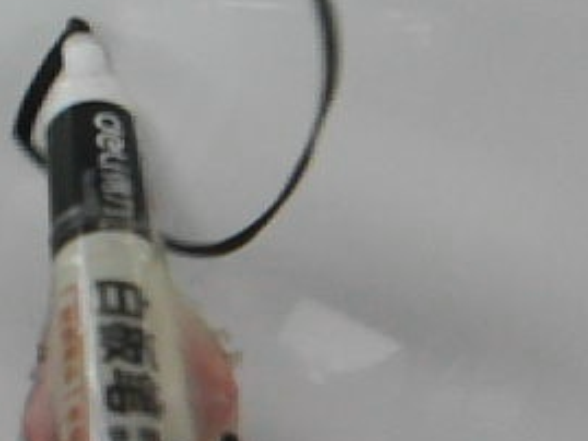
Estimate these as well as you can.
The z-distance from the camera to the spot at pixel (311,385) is 21 centimeters.
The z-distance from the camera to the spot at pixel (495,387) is 20 centimeters.
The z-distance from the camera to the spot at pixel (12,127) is 22 centimeters.
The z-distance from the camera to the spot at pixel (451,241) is 20 centimeters.
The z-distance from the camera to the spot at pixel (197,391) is 13 centimeters.
